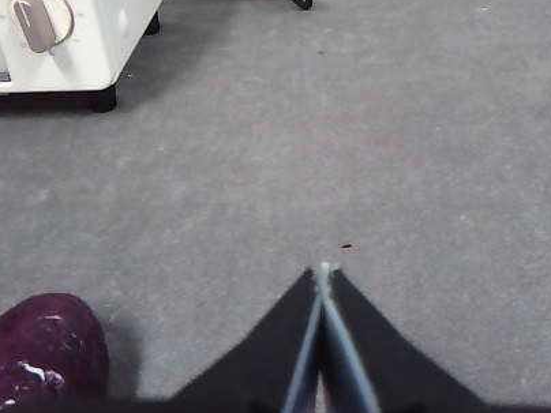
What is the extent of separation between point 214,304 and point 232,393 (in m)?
0.209

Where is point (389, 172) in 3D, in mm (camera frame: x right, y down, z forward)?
(68, -20, 364)

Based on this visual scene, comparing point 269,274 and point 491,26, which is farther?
point 491,26

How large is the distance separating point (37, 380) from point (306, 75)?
32.2cm

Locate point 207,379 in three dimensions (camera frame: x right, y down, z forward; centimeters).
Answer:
(-0.9, 2.3, 8.7)

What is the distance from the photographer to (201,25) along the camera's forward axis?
0.570m

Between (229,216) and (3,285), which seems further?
(229,216)

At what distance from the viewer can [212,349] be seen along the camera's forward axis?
0.270 m

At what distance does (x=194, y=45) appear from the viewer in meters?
0.532

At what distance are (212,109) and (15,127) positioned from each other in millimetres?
131

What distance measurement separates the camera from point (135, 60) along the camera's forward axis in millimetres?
512

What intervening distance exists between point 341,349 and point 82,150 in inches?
13.22

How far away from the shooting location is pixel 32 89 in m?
0.410

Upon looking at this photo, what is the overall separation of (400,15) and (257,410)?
1.825 ft

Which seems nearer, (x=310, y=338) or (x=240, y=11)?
(x=310, y=338)

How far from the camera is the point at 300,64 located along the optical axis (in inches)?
19.34

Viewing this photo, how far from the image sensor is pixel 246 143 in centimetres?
39.9

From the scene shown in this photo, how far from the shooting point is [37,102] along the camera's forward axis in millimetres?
458

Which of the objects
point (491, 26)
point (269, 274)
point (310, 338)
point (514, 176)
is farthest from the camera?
point (491, 26)

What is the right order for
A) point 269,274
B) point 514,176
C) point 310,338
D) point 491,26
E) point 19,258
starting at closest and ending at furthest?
point 310,338 < point 269,274 < point 19,258 < point 514,176 < point 491,26

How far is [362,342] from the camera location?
0.096m

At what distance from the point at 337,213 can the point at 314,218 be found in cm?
1.3

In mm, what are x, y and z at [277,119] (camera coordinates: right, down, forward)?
(1, -60, 423)
